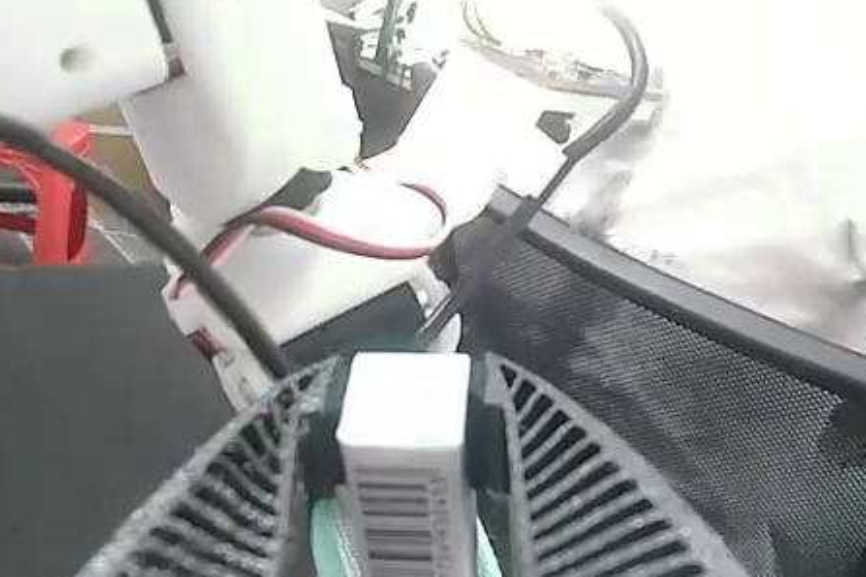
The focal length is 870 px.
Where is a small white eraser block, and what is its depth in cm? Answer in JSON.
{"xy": [409, 502], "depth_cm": 12.6}
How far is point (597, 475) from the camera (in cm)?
10.5
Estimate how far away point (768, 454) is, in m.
0.631
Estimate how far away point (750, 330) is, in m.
0.602
